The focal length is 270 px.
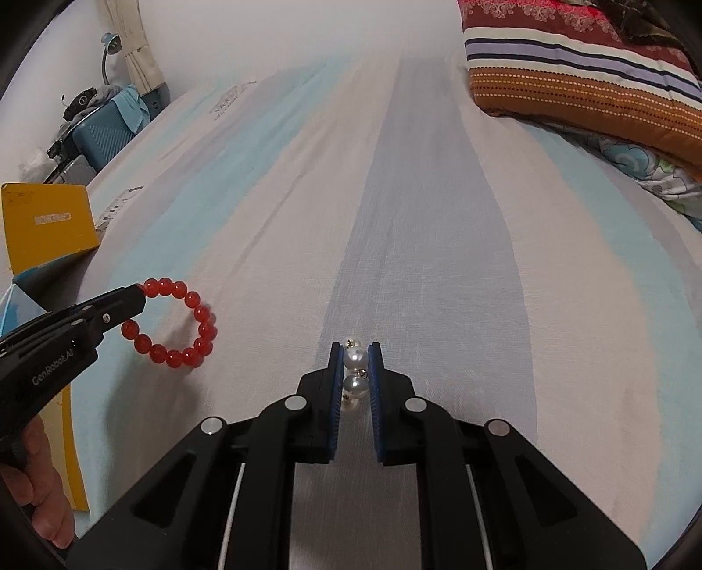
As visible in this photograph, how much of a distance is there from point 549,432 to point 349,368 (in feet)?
0.462

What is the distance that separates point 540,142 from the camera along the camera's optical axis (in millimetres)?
372

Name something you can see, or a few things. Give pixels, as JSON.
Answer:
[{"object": "bracelet", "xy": [193, 333]}]

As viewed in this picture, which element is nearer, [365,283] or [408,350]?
[408,350]

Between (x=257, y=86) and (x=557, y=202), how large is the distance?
2.931 feet

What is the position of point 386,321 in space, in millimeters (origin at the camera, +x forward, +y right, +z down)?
(186, 19, 25)

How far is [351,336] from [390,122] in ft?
1.305

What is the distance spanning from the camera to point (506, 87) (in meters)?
0.382

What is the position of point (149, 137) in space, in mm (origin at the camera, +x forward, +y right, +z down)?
(613, -721, -509)

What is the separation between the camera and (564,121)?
36.8 cm

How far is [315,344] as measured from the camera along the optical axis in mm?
179

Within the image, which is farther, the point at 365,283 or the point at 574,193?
the point at 574,193

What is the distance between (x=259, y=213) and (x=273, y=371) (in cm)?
18.3

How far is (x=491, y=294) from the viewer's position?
19.1 cm

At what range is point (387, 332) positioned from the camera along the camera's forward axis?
18.1 centimetres

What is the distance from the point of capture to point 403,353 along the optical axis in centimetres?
17.1

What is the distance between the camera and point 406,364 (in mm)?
166

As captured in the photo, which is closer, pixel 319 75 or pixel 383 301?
pixel 383 301
